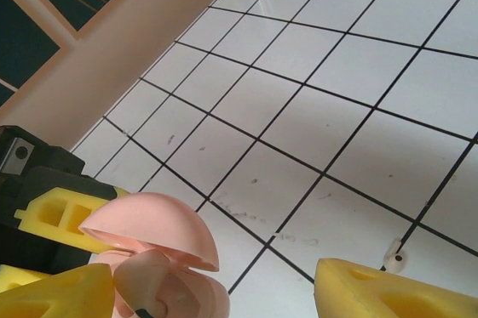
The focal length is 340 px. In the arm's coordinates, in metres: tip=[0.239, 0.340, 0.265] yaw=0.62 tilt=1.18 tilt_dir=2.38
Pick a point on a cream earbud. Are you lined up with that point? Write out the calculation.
Cream earbud: pixel (140, 275)
Where the gripper would land if it went straight down: (212, 278)
Gap right in the picture: about -0.021 m
Gap up in the picture: about 0.003 m
Picture right, in the arm's axes = (cos(yaw), sin(yaw)) = (cos(0.62), sin(0.62)) = (0.814, 0.581)
Picture up, in the arm's axes = (-sin(yaw), cos(yaw)) = (-0.581, 0.814)
Move = gap right * picture right + gap up * picture up = -0.021 * (0.814, 0.581) + 0.003 * (-0.581, 0.814) = (-0.019, -0.010) m
New position = tip + move = (0.239, 0.340) + (-0.019, -0.010) = (0.220, 0.330) m
Distance to move = sqrt((-0.019)^2 + (-0.010)^2) = 0.021 m
Lined up (within 0.02 m)? 0.021 >= 0.02, so no
